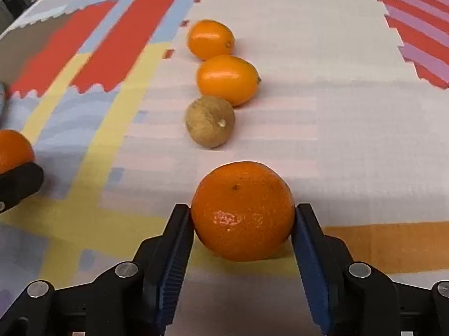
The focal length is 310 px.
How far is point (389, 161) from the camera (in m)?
0.153
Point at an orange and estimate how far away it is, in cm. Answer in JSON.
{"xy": [241, 205], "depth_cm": 10.4}
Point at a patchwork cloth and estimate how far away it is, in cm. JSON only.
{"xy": [413, 109], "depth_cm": 17.4}
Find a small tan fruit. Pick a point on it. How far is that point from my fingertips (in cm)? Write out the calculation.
Where the fingertips would meet: at (245, 214), depth ≈ 12.9 cm
Small tan fruit: at (211, 116), depth ≈ 16.0 cm
Ahead = object depth - fingertip depth = 16.0 - 12.9 = 3.1 cm
Right of the fingertips ≈ -1.7 cm
Down from the fingertips ≈ -4.4 cm
Total distance = sqrt(ahead^2 + right^2 + down^2) = sqrt(3.1^2 + (-1.7)^2 + (-4.4)^2) = 5.6 cm
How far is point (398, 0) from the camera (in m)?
0.266
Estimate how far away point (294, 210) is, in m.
0.114
